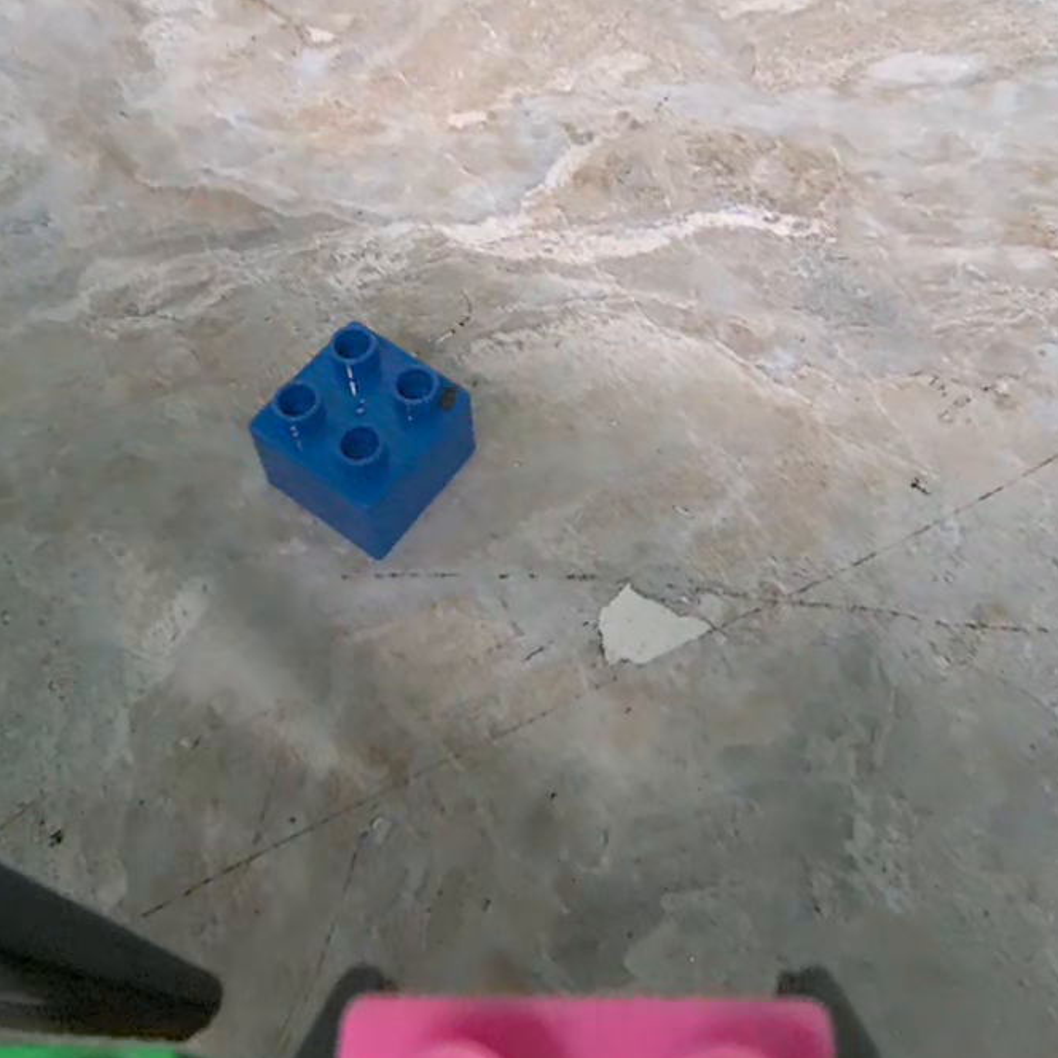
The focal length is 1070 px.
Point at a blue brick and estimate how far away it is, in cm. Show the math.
Position in the image: (367, 432)
Opposite edges: (304, 506), (422, 364)
Size in the image = sqrt((422 - 304)**2 + (506 - 364)**2) = 185 px
Physical size ~ 3.6 cm
Depth = focal length * physical size / size in the image = 1070 * 3.6 / 185 = 20.8 cm
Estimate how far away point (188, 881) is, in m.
0.18
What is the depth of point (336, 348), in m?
0.22
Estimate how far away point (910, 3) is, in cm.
33.2
